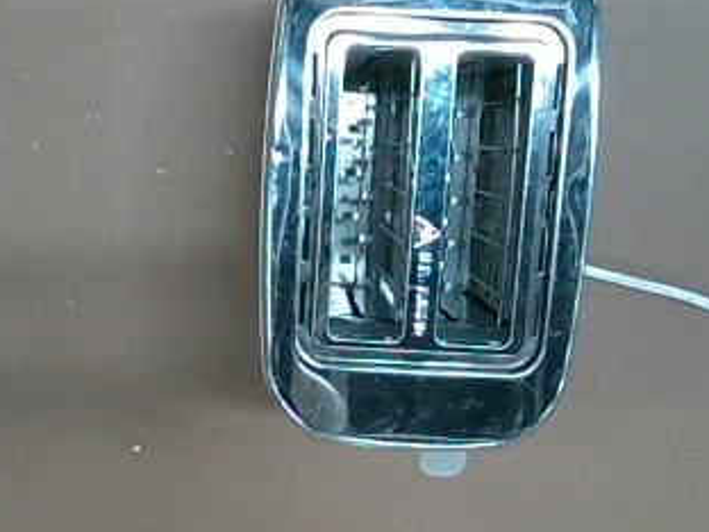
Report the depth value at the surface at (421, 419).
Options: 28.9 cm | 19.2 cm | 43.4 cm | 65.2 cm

43.4 cm

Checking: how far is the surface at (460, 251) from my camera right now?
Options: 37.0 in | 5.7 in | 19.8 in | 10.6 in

19.8 in

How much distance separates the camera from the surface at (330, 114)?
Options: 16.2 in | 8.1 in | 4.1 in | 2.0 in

16.2 in

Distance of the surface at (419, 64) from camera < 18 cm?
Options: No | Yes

No

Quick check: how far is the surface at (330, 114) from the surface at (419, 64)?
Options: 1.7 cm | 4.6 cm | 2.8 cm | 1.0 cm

4.6 cm

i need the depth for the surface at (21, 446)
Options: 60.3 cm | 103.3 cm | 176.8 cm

60.3 cm

